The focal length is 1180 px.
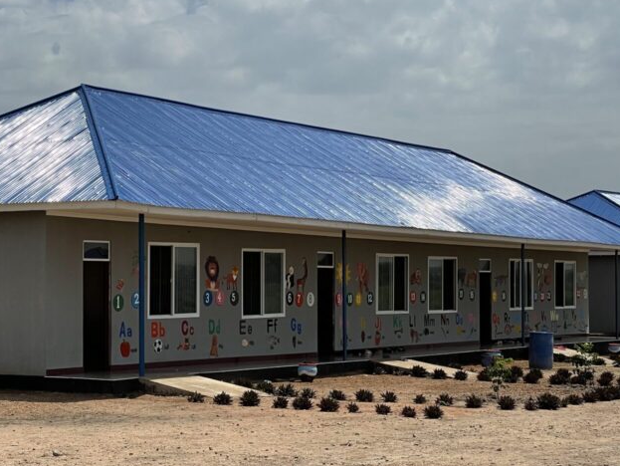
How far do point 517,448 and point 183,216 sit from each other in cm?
818

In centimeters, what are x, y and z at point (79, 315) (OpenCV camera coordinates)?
(-379, 135, 1922)

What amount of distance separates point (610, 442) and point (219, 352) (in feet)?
34.2

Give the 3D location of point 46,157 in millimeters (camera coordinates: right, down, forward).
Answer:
(-4508, -1288, 20034)

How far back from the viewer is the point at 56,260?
61.5 feet

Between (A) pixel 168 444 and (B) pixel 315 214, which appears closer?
(A) pixel 168 444

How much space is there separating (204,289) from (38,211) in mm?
4138

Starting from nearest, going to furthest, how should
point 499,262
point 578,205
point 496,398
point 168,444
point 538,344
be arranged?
point 168,444, point 496,398, point 538,344, point 499,262, point 578,205

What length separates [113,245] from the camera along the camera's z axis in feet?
65.0

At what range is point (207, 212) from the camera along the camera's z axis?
1925 centimetres

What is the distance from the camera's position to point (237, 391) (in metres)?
18.3

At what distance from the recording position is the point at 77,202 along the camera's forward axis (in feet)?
57.1

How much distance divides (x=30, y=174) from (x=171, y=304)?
3536mm

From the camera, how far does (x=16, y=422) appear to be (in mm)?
14572

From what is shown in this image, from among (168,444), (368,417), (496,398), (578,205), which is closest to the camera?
(168,444)

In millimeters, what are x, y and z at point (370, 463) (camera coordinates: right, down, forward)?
(575, 2187, 11270)

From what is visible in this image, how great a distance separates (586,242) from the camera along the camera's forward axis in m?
31.3

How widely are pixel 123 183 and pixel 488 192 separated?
52.5ft

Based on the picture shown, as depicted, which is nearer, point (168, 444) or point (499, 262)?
point (168, 444)

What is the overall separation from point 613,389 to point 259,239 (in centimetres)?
727

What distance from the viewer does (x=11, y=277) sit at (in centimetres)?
1879

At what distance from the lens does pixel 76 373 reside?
19097 millimetres

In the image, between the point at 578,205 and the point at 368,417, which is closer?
the point at 368,417
